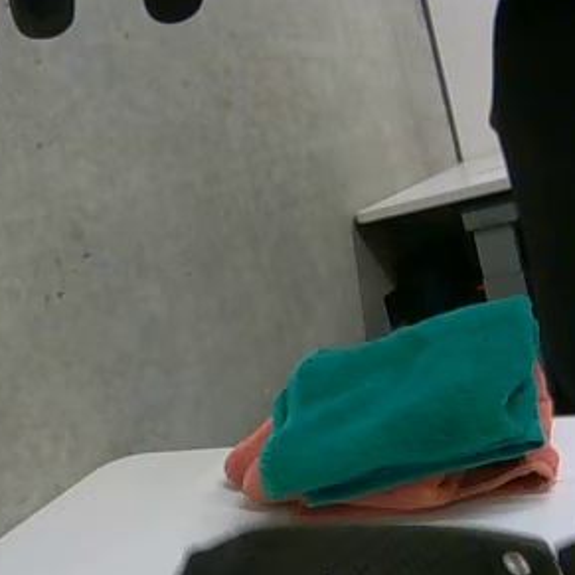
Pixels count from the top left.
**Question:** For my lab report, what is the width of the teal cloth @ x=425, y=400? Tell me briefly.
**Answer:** Maybe 11.1 centimeters.

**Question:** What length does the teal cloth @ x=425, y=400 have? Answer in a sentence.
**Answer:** My estimate is 19.2 centimeters.

